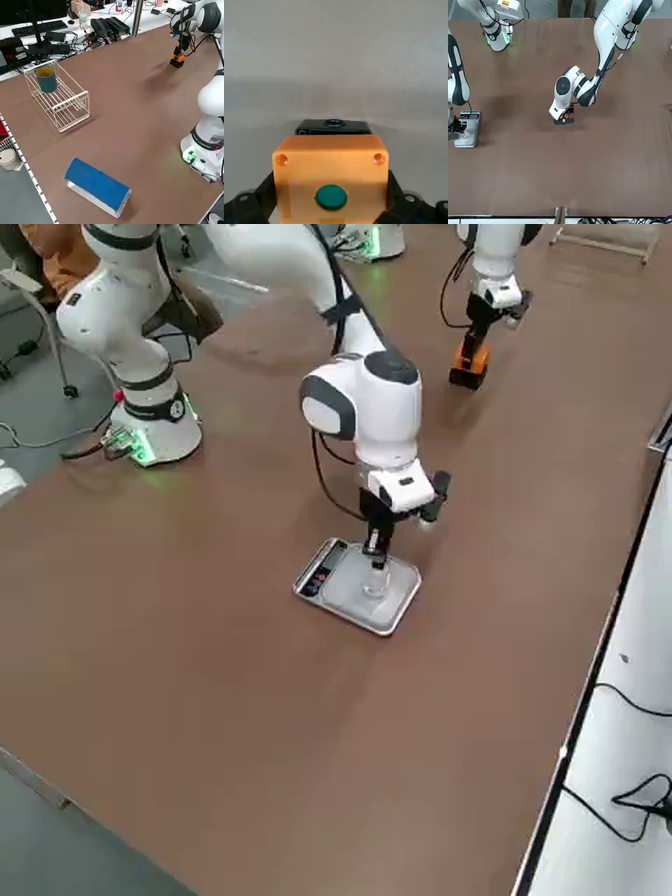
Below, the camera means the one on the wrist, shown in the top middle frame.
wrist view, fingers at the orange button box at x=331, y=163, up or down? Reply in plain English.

Nudge it up.

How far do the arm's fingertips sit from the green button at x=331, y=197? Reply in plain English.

My estimate: 1.4 inches.

